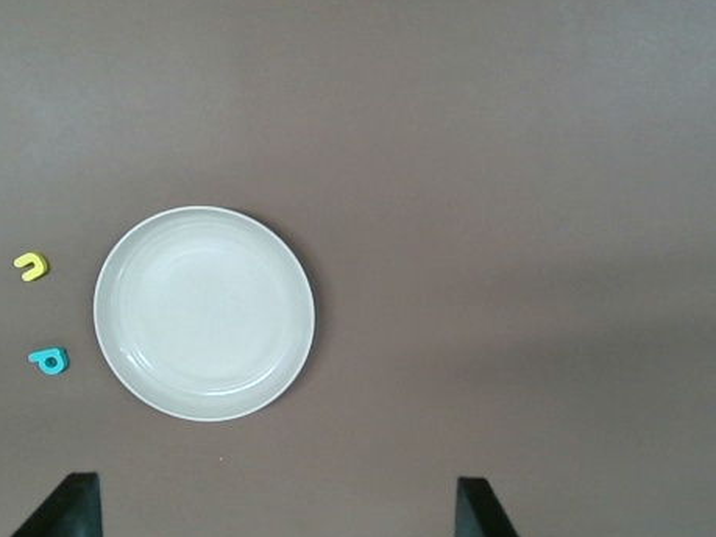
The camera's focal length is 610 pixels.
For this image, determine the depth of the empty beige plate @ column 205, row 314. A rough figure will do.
roughly 0.55 metres
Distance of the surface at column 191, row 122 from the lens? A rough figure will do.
roughly 0.53 metres
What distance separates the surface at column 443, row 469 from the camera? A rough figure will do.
roughly 0.59 metres
